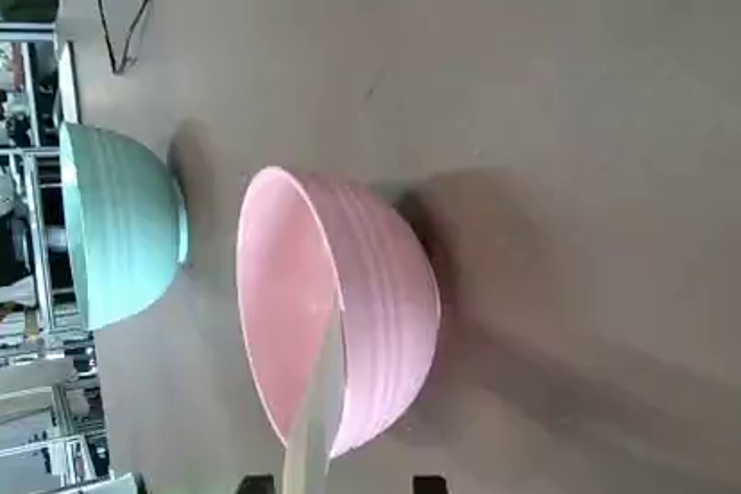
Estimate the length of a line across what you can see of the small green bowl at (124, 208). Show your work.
True size ≈ 16.6 cm
Edge pixels: (117, 133), (136, 313)
Size in the image = √((136 - 117)² + (313 - 133)²) = 181 px
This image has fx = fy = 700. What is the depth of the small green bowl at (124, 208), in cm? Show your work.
Depth = focal length × true size / size in the image = 700 × 16.6 / 181 = 64.2 cm
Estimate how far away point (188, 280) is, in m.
0.70
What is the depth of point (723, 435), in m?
0.17
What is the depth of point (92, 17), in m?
1.09
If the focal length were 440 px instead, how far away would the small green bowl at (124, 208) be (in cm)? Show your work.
Depth = focal length × true size / size in the image = 440 × 16.6 / 181 = 40.4 cm
